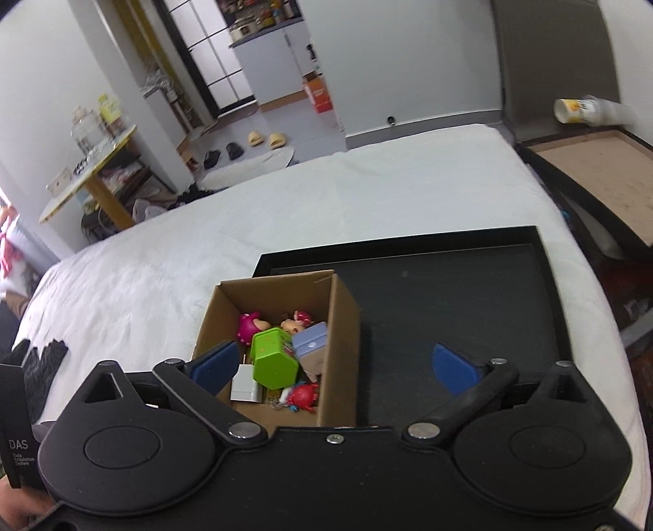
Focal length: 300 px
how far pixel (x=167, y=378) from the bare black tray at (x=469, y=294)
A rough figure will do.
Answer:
13 in.
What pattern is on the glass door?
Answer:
It has a grid of dark lines across pale panes.
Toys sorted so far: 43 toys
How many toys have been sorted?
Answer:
So far, 43 toys have been sorted.
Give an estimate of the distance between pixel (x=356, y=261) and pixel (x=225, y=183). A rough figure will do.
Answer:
57 in.
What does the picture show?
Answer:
A black gripper with blue pads is over a white-covered bed holding a cardboard box of small toys and a black tray, with a doorway and slippers behind.
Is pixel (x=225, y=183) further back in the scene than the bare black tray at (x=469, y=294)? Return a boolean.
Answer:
True
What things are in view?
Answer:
Cardboard box, small toys, black tray, white-covered bed, slippers, bottles, gripper
